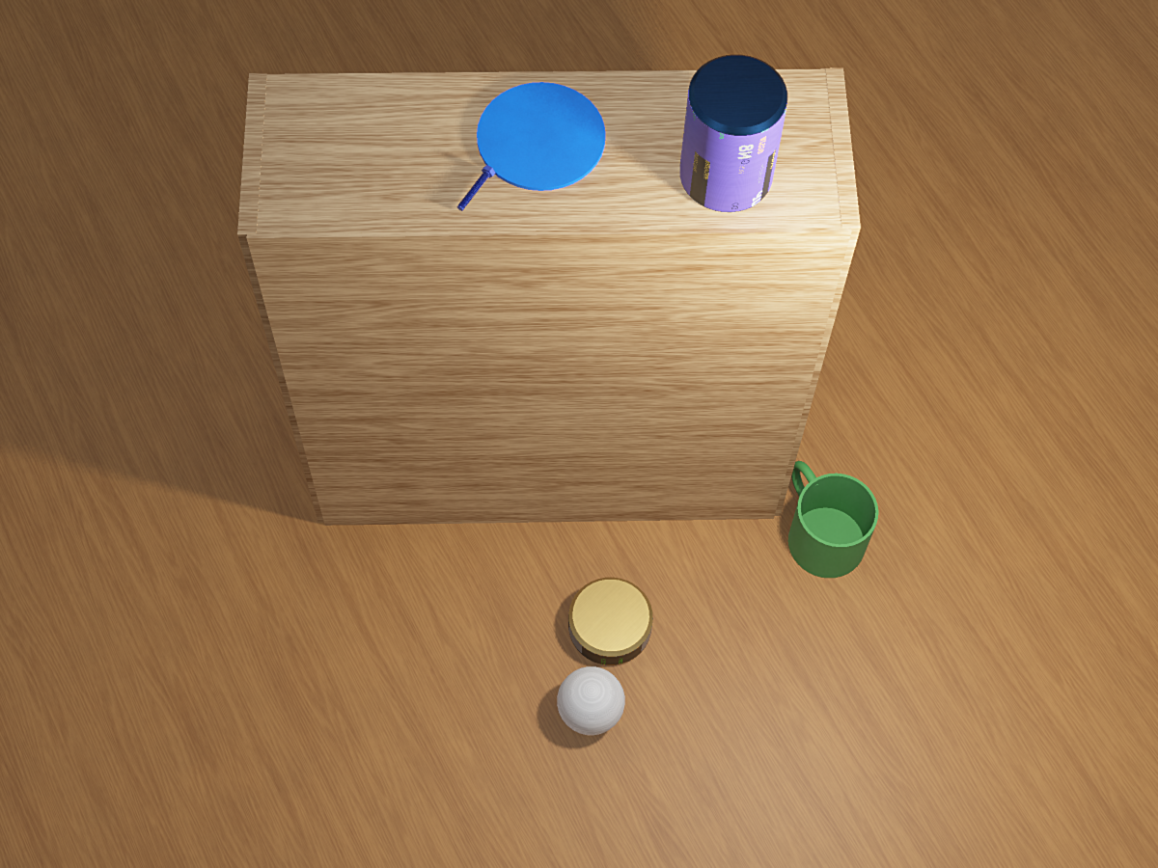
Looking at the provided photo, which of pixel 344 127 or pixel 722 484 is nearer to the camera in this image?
pixel 344 127

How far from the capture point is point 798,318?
5.086 feet

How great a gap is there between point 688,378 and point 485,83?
1.084 ft

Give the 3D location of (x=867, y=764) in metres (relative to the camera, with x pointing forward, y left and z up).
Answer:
(1.809, -0.285, -0.327)

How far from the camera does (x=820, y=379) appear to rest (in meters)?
2.002

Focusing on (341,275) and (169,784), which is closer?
(341,275)

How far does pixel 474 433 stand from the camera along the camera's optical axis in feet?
5.679

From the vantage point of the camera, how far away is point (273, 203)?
1.434m

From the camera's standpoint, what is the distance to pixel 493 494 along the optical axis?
1.855 m

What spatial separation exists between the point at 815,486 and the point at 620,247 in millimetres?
515

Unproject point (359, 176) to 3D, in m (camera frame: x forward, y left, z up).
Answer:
(1.447, 0.174, 0.204)

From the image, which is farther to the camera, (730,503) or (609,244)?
(730,503)

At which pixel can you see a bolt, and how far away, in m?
(476,186), 1.435 m

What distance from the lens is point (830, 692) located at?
6.042 feet

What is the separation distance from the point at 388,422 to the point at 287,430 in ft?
0.954

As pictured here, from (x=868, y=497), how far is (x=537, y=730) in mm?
408

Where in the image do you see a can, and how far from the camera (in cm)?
(610,621), 183.5 cm

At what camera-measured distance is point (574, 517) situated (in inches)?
75.25

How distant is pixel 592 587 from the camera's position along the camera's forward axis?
1.851m
